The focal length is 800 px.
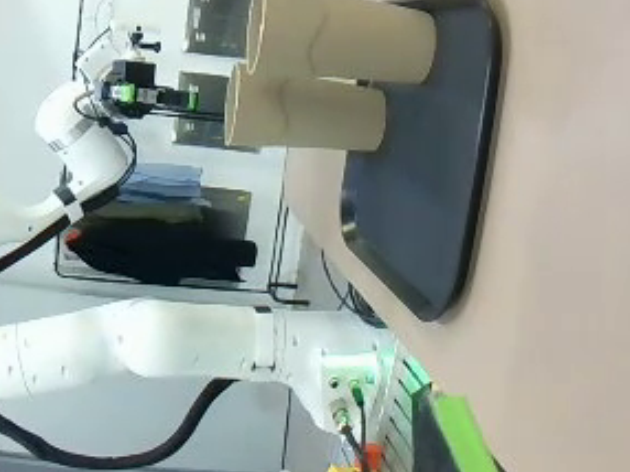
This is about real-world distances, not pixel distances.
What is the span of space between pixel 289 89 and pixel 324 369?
0.49m

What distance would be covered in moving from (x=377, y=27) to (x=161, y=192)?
3.67m

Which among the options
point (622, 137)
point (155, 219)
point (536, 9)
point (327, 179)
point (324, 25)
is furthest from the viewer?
point (155, 219)

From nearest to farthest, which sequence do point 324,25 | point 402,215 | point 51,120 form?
point 324,25
point 402,215
point 51,120

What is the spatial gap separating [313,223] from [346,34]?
1.449 feet

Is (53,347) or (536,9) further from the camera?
(53,347)

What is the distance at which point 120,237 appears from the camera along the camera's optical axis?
166.50 inches

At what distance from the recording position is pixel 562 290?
466 millimetres

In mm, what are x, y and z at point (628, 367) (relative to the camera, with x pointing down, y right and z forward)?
(68, 165, 394)

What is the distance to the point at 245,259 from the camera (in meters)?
4.43

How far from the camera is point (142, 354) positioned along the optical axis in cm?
103.9

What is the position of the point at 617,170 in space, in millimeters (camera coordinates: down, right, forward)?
(-34, 167, 419)

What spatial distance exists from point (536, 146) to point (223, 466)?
4.45 metres

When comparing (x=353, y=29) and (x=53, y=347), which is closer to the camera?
(x=353, y=29)

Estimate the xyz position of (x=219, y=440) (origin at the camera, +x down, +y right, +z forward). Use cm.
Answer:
(121.4, -54.7, 463.4)

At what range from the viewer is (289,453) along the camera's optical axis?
4589mm

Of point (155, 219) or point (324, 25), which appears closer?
point (324, 25)

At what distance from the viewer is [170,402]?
15.028 ft

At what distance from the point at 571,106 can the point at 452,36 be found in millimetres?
198

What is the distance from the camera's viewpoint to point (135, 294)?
14.599 ft

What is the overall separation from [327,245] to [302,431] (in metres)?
3.53

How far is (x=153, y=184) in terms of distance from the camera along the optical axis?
4.21 metres

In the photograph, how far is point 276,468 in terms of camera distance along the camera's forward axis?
4.75m
